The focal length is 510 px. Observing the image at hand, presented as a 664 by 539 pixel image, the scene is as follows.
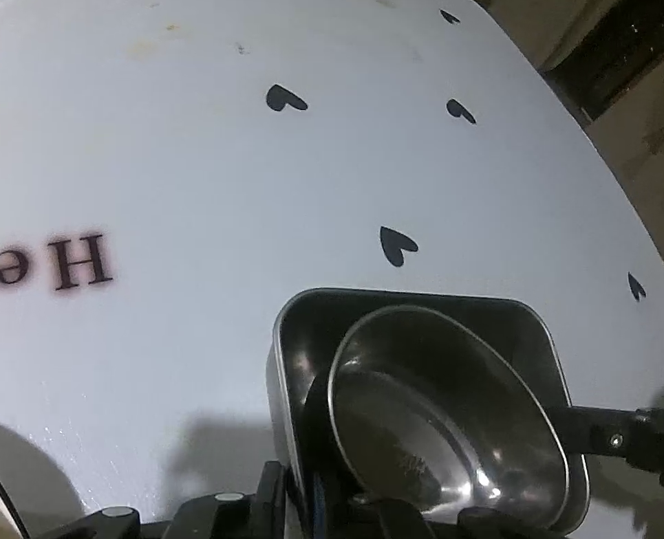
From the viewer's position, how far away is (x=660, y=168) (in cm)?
186.5

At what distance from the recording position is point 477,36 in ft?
1.648

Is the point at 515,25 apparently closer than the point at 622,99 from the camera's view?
No

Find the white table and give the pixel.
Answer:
[164,163]

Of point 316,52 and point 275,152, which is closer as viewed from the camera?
point 275,152

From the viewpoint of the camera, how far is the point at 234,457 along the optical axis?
179mm

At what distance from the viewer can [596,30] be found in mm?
2105

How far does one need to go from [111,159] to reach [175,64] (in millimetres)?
88

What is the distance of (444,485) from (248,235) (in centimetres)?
14.0

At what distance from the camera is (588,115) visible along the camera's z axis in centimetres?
226.5

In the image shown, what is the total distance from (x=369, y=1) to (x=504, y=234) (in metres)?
0.263

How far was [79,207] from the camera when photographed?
0.204 metres

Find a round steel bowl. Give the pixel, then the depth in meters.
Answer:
[440,431], 0.203 meters

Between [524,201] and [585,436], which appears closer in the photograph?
[585,436]

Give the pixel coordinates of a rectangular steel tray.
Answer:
(302,375)

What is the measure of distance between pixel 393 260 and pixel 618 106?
2296 mm

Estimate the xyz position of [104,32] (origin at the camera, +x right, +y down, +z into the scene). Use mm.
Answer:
(-134, -152, 271)

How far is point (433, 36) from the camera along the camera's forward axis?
1.471 feet

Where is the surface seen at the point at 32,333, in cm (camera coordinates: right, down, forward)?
(-11.2, 2.1, 16.9)

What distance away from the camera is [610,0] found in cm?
193.1
